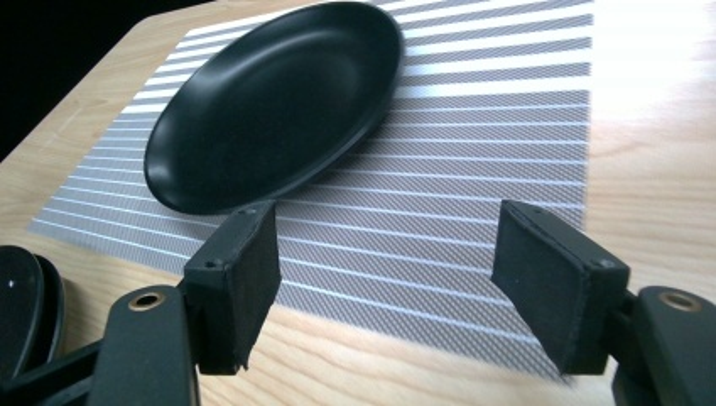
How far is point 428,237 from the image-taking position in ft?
0.606

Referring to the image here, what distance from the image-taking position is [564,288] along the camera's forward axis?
7.3 cm

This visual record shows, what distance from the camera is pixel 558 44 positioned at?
225 millimetres

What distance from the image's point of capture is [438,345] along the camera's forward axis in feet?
0.509

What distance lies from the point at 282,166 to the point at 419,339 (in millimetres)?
139

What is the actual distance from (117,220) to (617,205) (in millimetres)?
337

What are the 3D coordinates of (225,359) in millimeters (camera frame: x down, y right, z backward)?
(31, -26, -73)

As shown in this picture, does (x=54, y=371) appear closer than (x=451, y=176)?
Yes

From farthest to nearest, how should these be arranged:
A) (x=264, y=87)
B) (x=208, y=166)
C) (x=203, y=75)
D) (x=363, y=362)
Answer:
(x=203, y=75) > (x=264, y=87) > (x=208, y=166) > (x=363, y=362)

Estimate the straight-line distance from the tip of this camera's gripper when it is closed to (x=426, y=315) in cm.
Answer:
7.1

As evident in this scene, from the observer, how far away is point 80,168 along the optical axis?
14.70 inches

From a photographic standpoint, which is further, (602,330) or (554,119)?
(554,119)

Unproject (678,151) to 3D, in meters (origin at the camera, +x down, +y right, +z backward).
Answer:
(-0.023, 0.143, -0.162)

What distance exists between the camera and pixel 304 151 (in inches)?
9.55

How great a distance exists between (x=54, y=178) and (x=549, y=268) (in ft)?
1.550

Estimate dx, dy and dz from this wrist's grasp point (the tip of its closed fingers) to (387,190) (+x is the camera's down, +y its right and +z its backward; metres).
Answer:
(-0.014, 0.008, -0.099)

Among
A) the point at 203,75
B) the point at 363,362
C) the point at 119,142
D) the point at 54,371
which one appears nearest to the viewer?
the point at 54,371

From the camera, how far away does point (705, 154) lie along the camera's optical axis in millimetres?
157

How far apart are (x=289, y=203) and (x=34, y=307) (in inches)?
6.17

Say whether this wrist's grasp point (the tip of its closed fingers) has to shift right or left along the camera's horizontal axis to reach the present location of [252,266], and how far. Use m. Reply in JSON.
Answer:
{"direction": "left", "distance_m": 0.032}

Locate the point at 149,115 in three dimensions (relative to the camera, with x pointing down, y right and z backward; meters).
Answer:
(-0.090, -0.217, -0.381)

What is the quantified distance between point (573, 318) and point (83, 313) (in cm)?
29.5

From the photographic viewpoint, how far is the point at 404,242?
188mm

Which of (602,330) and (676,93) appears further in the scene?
(676,93)

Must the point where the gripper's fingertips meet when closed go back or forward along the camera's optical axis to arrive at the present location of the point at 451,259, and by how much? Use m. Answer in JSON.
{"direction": "forward", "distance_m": 0.061}

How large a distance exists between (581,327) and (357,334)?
0.380 feet

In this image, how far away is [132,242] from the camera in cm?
27.2
